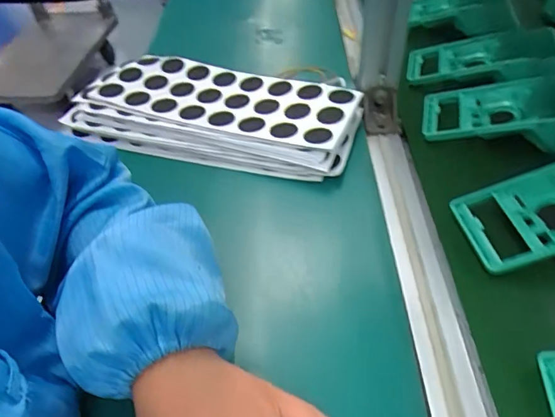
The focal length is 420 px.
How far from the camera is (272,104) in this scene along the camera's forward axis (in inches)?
18.10

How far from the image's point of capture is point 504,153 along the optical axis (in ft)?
1.523

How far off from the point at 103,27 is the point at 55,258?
6.631ft

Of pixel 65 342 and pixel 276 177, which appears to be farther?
pixel 276 177

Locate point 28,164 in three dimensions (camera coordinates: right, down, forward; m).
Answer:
(-0.176, -0.031, 0.294)

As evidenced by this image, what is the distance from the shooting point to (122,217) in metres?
0.285

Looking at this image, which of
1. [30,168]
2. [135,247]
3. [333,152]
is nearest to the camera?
[135,247]

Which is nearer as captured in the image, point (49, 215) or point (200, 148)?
point (49, 215)

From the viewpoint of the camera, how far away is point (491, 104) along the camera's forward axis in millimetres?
481

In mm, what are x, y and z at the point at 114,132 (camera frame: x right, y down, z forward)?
(-185, -86, 473)

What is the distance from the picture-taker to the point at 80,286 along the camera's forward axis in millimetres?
256

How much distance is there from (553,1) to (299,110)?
20.35 inches

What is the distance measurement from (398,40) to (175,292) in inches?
22.02

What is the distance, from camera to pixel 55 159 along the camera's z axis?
11.58 inches

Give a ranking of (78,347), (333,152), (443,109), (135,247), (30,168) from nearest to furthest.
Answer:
1. (78,347)
2. (135,247)
3. (30,168)
4. (333,152)
5. (443,109)

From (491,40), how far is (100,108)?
499 millimetres

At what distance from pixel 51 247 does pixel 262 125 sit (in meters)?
0.233

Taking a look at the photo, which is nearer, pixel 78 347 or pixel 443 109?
pixel 78 347

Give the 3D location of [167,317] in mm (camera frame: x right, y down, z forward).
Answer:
(-62, 61, 234)

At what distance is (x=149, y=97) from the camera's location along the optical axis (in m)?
0.488

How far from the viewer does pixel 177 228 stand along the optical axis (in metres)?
0.300

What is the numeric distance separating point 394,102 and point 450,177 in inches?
4.70

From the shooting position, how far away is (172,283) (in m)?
0.253
